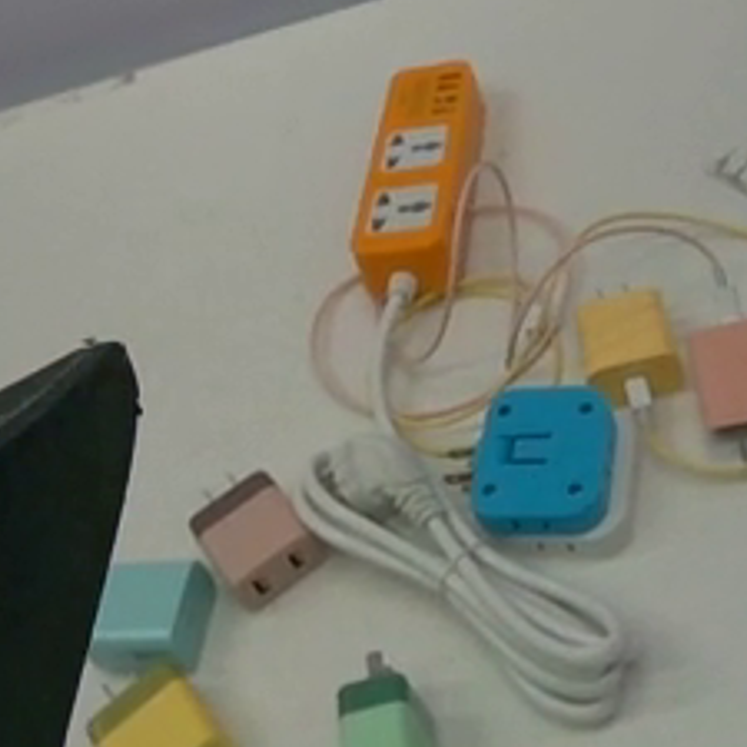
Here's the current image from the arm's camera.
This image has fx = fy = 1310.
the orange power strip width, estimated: 5.5 centimetres
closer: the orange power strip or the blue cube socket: the blue cube socket
